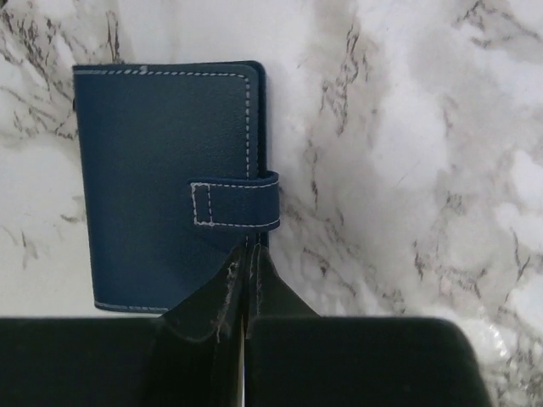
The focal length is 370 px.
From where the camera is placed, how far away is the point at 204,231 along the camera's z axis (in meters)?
0.150

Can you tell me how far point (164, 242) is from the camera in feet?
0.504

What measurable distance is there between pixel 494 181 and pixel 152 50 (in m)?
0.152

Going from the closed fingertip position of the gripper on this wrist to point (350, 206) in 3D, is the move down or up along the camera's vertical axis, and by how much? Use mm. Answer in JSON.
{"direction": "up", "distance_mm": 19}

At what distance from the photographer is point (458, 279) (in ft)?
0.504

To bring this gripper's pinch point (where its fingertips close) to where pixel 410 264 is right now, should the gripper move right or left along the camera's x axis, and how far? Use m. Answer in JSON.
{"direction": "right", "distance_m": 0.067}

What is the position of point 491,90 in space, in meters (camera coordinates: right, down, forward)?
(0.086, -0.044, 0.143)

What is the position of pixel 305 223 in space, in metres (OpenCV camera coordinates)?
(0.015, 0.009, 0.159)

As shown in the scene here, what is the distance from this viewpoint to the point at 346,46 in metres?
0.148

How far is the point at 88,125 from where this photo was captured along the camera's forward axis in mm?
148

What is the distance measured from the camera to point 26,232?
17.7 cm

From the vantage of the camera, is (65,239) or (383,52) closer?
(383,52)

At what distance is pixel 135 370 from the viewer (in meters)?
0.031

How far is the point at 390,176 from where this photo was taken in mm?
152

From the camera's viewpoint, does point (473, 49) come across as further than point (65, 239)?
No

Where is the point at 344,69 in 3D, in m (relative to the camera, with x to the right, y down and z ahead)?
(0.030, -0.054, 0.149)

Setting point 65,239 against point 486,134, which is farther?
point 65,239

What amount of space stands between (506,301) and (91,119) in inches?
7.35

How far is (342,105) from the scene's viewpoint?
0.494 ft

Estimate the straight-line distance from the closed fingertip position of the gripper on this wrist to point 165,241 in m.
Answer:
0.037

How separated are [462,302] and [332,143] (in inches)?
3.43

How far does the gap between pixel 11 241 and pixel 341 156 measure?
164mm

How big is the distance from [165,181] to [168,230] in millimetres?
20

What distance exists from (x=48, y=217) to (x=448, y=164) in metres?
0.181

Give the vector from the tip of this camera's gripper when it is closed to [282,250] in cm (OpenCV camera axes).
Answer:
(1.3, 0.0, 1.3)
